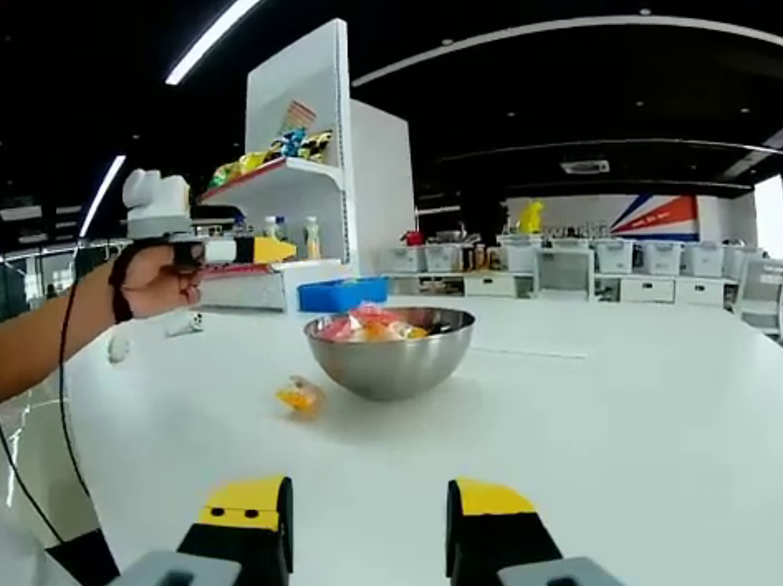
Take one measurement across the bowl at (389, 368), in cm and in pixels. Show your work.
Actual size ≈ 15.7 cm
Edge pixels: (313, 354), (464, 354)
Size in the image = 464 − 313 = 151 px
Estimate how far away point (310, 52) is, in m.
1.31
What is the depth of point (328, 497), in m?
0.23
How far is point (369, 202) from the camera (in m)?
3.25
